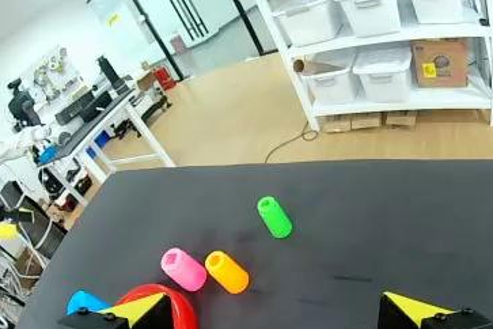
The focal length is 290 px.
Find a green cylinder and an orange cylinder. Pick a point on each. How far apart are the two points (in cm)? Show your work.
Green cylinder: at (276, 219), depth ≈ 34.5 cm
Orange cylinder: at (222, 267), depth ≈ 30.4 cm
Gap across the image ≈ 7.7 cm
Depth gap = 34.5 − 30.4 = 4.1 cm
Total distance = √(gap across the image² + depth gap²) = √(7.7² + 4.1²) = 8.7 cm
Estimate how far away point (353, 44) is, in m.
1.203
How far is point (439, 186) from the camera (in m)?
0.318
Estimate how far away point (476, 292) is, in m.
0.222
